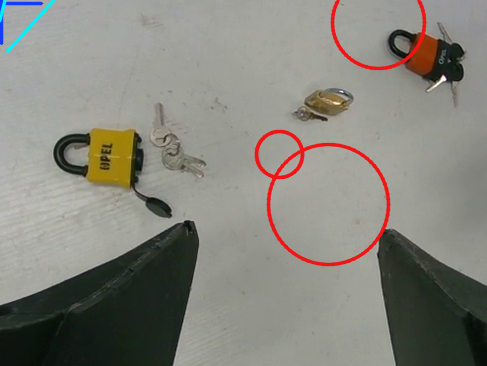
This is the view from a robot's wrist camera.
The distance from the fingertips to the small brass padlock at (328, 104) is 29 centimetres.
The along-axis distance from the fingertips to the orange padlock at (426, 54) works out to 34 centimetres.
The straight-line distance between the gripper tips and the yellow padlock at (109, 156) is 25 centimetres.
